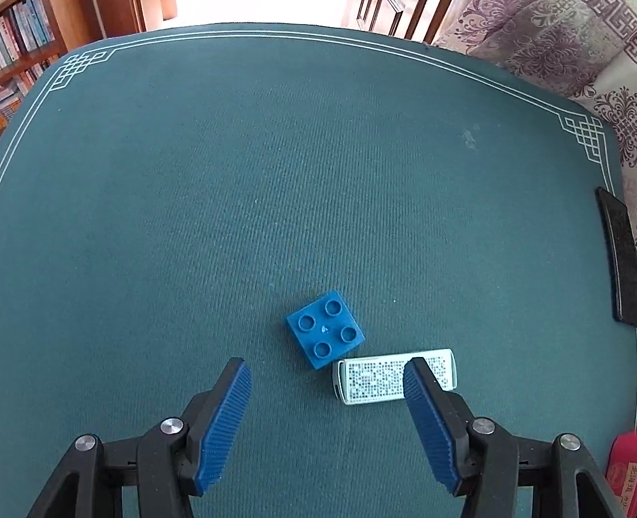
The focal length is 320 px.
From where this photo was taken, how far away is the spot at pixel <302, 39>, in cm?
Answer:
26.4 cm
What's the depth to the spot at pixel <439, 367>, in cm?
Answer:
15.3 cm
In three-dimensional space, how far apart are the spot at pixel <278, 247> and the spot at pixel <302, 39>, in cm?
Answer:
23.0 cm
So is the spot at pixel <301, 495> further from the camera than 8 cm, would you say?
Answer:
Yes
